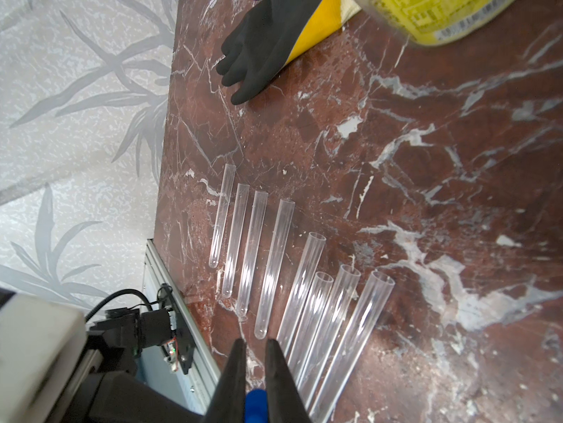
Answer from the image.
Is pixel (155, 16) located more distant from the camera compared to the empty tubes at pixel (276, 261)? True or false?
True.
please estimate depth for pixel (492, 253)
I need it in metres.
0.139 m.
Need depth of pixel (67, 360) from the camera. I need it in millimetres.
72 mm.
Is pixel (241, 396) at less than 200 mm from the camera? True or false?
True.
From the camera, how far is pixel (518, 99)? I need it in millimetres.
134 mm.
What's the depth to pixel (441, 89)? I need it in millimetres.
157 mm.
